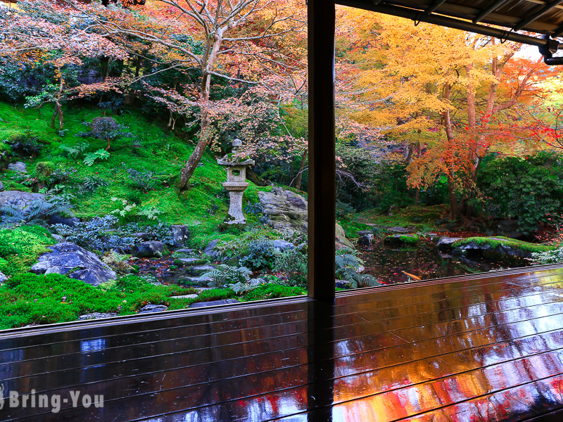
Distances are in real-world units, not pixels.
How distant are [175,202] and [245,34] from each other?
9.07ft

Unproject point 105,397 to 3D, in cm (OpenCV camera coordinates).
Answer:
(-60, 63, 126)

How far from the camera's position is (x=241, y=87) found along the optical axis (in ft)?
18.7

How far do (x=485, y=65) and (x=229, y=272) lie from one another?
20.7 feet

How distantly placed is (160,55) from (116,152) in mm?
1607

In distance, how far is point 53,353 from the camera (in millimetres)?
1626

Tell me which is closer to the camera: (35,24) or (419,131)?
(35,24)

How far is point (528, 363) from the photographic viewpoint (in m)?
1.43

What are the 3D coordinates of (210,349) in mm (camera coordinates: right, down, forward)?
(-319, 620, 1645)

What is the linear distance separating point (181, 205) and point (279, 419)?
458cm

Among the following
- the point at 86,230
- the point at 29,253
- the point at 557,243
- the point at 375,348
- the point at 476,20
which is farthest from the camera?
the point at 557,243

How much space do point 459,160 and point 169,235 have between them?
215 inches

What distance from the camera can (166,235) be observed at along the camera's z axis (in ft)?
16.3

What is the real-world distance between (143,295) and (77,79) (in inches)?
137

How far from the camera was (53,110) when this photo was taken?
17.6 ft

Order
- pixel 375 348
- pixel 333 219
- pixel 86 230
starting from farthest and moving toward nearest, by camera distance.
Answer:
pixel 86 230 → pixel 333 219 → pixel 375 348

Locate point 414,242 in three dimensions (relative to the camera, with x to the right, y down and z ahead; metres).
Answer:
(2.61, 0.61, 7.07)

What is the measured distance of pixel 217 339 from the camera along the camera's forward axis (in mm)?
1765

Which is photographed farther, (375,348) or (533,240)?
(533,240)

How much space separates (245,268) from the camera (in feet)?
14.8

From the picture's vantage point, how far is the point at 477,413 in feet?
3.62

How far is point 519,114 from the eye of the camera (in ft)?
22.4

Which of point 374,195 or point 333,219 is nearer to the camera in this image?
point 333,219
